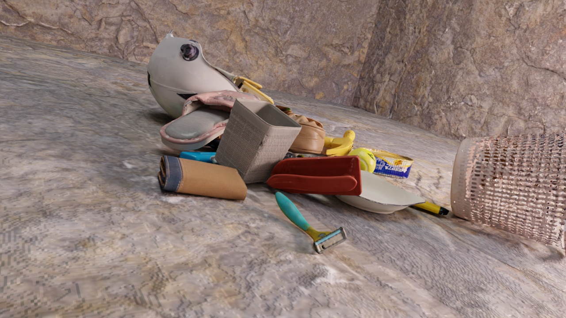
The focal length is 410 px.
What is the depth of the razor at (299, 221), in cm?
51.7
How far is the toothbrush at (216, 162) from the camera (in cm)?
77.1
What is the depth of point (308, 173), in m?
0.60
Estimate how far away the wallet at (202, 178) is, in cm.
57.6
